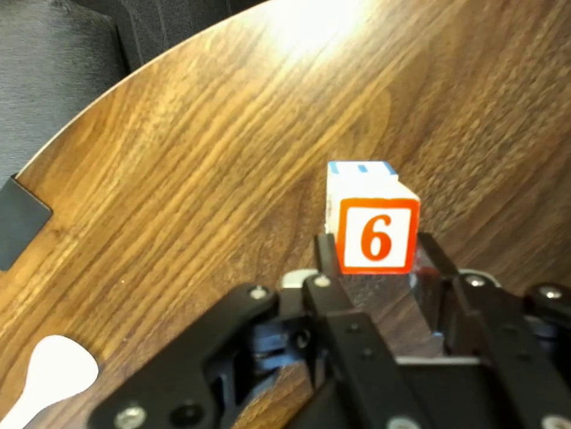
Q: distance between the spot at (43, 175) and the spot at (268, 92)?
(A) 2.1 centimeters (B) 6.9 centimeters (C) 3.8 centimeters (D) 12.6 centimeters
D
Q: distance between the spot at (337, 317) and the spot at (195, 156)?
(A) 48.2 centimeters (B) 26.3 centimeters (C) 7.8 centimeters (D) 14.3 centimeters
D
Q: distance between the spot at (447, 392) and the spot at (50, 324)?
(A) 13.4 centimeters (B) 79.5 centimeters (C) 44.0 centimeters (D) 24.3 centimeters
D
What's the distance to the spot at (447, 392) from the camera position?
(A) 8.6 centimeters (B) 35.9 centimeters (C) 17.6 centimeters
A
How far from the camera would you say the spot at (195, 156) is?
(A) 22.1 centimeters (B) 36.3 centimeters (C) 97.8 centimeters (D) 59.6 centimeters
A
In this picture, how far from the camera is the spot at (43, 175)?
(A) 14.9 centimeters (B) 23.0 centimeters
B
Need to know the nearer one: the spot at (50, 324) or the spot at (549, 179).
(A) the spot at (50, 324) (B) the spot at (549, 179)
B
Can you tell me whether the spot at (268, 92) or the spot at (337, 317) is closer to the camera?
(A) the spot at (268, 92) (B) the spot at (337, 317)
B
